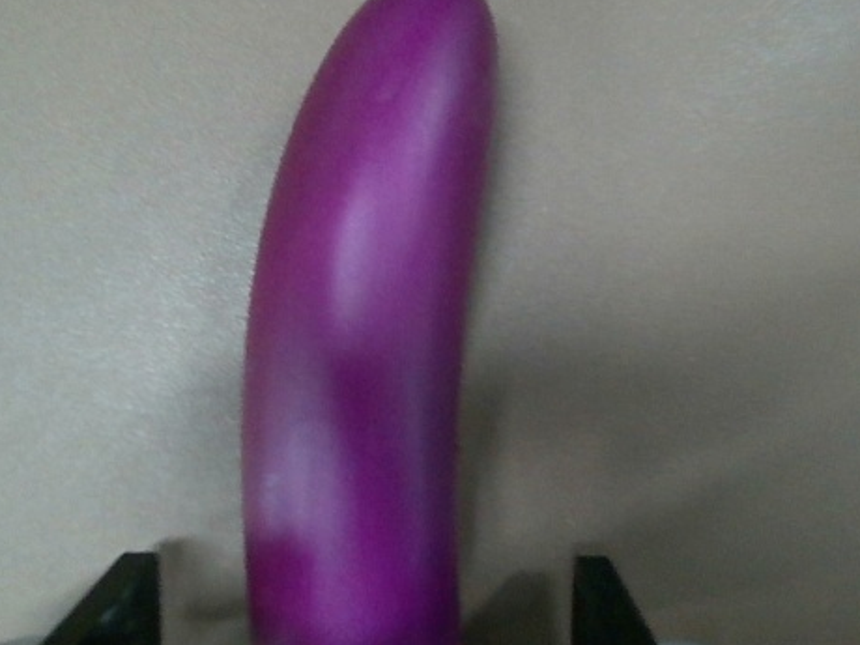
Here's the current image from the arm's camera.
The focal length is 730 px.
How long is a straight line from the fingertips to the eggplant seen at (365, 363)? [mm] roughly 65 mm
